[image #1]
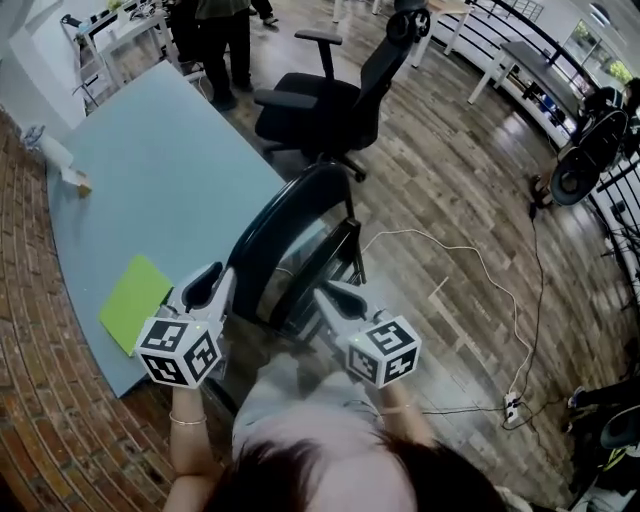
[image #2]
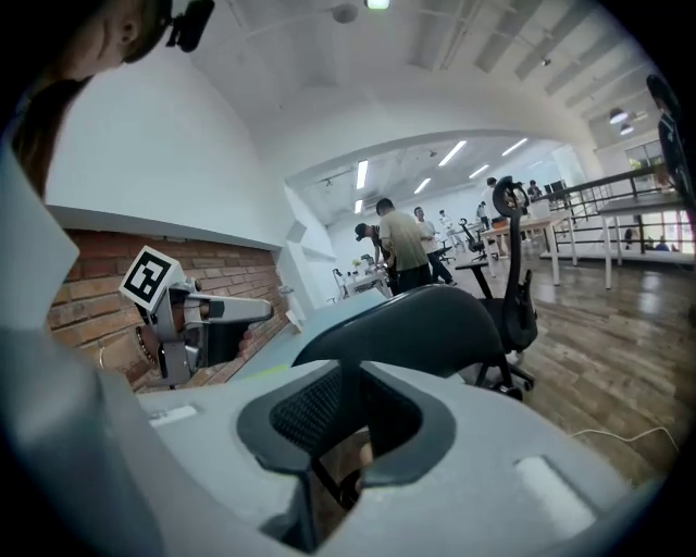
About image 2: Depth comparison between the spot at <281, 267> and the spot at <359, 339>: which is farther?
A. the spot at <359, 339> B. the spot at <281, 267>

B

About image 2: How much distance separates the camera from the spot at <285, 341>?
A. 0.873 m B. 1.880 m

A

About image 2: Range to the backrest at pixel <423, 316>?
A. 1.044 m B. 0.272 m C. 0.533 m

B

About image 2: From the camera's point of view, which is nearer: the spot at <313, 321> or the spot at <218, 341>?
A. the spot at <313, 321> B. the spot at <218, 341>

B

